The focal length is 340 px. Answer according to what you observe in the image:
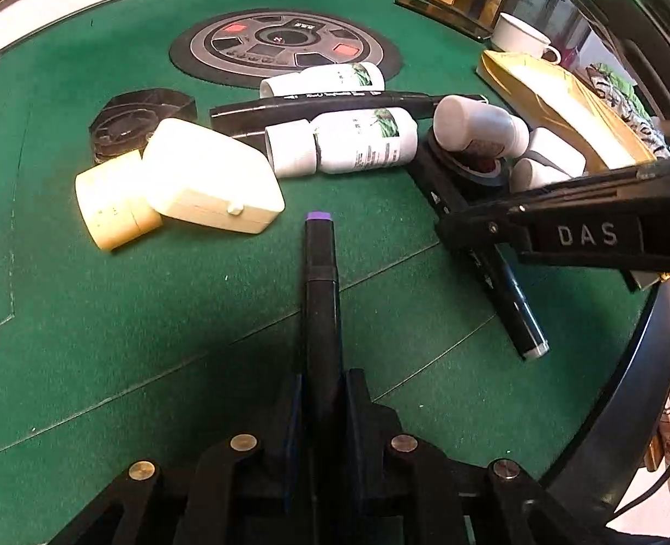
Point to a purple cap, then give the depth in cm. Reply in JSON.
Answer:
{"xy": [320, 271], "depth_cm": 12.4}

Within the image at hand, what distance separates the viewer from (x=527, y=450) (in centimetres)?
12.8

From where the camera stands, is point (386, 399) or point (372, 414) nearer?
point (372, 414)

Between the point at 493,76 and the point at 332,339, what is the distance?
341 mm

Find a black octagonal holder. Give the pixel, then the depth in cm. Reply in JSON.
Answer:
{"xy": [132, 119], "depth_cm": 15.2}

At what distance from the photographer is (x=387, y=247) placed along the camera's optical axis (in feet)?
0.551

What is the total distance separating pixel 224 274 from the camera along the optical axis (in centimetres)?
14.6

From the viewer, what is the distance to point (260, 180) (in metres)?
0.147

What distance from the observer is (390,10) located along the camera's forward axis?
0.399m

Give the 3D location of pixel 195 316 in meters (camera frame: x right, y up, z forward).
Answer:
(-0.059, -0.018, 0.134)

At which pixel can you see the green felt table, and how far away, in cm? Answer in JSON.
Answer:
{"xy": [66, 288], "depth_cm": 12.7}

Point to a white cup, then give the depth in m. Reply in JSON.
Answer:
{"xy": [521, 34], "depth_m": 0.332}

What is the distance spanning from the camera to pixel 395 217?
0.179 metres

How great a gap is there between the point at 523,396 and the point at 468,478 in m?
0.104

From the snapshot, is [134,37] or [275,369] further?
[134,37]

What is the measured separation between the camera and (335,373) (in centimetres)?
10.4

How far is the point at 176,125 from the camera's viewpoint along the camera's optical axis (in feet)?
0.409

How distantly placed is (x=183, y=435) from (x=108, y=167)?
4.65 inches

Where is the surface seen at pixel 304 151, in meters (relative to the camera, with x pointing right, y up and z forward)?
(-0.015, 0.060, 0.159)

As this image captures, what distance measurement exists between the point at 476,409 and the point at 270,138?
0.538ft

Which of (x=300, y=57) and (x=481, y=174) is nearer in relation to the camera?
(x=481, y=174)
